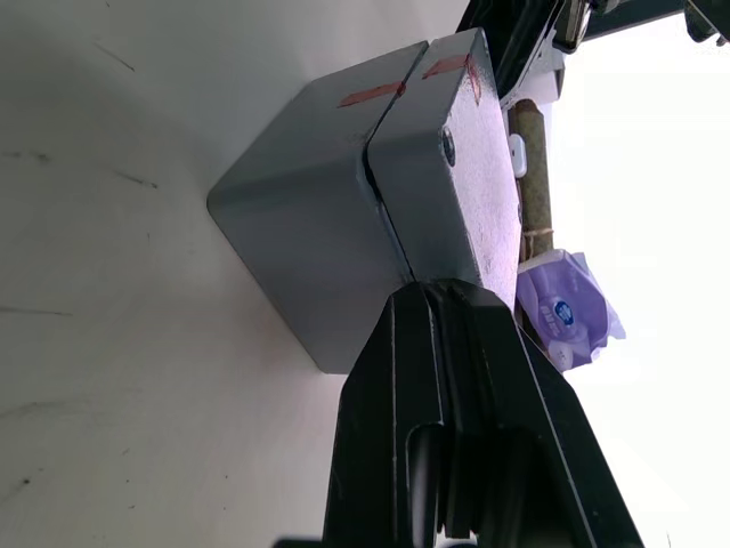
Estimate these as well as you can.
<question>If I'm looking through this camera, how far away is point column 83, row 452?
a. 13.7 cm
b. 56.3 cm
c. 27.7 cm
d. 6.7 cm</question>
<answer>d.</answer>
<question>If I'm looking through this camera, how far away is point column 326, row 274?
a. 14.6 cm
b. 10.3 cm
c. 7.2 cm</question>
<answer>b.</answer>
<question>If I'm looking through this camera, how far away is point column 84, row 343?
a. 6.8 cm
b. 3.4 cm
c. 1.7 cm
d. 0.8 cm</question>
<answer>a.</answer>
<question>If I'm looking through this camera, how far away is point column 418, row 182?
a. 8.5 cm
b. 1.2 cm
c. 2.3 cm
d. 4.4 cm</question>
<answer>a.</answer>
